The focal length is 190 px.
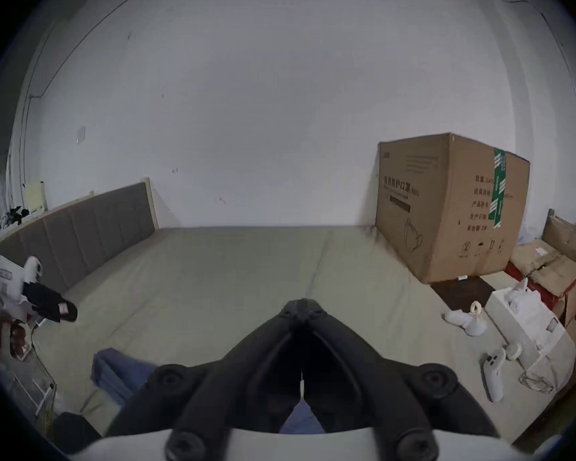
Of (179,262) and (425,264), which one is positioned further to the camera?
(179,262)

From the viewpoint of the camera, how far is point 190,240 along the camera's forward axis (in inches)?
38.44

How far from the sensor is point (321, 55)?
29.43 inches

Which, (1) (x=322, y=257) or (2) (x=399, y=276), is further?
(1) (x=322, y=257)

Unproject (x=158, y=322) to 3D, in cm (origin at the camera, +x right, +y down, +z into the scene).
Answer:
(-37.1, 26.2, 42.3)

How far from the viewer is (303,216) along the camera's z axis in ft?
3.636

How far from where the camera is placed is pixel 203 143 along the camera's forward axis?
3.288 ft

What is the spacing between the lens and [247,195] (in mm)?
1098

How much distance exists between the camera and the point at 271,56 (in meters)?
0.776

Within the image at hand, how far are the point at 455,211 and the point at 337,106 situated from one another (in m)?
0.791

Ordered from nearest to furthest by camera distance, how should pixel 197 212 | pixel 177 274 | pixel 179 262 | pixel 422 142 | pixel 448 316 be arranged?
pixel 448 316 < pixel 422 142 < pixel 177 274 < pixel 179 262 < pixel 197 212

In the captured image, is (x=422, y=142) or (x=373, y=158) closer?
(x=422, y=142)

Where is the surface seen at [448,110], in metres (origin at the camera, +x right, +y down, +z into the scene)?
(0.976, -0.734, 0.729)

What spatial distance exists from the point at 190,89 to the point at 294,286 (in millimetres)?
1261

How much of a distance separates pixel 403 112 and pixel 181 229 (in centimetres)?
155.6

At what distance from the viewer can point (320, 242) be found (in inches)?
34.91

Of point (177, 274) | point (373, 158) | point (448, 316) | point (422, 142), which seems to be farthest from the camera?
point (373, 158)

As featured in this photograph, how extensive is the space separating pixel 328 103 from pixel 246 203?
0.736 metres

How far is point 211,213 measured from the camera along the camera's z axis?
3.803ft

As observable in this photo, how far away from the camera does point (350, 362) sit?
0.056 meters

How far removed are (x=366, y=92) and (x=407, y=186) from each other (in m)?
0.604

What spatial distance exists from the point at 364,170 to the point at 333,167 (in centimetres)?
18.3

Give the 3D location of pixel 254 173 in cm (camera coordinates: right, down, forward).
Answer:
(-19.3, -32.5, 104.5)
